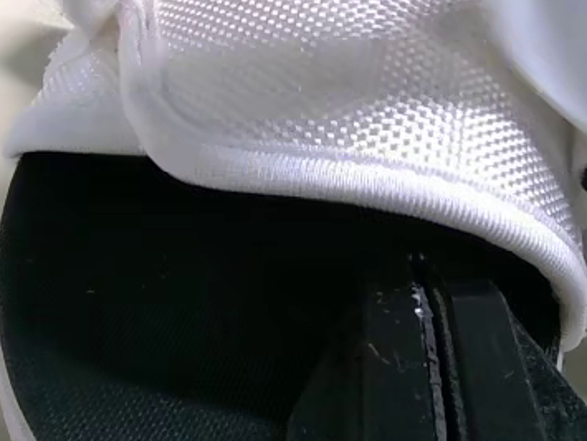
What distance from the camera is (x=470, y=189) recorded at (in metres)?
0.078

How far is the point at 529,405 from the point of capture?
0.198 feet

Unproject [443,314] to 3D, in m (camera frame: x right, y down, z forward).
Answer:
(0.017, 0.011, 0.072)

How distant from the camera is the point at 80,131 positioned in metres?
0.114

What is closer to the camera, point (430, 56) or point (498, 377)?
point (498, 377)

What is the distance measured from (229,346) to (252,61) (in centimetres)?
4.2

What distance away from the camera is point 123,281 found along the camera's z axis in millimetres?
105

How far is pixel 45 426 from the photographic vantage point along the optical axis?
95mm

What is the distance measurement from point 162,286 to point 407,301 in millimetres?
44

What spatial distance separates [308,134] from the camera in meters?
0.084

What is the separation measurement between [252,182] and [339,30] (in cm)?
2.5

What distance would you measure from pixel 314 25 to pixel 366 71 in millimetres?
11

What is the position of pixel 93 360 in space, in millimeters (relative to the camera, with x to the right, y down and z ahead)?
(-30, 21, 99)

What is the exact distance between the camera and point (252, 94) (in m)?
0.090

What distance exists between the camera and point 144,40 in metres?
0.104

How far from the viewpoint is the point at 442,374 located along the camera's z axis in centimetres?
6.5

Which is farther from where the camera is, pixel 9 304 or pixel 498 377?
pixel 9 304

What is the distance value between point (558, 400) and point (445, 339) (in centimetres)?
1.3

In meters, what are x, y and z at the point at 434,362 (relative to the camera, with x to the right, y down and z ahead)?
(0.015, 0.015, 0.066)
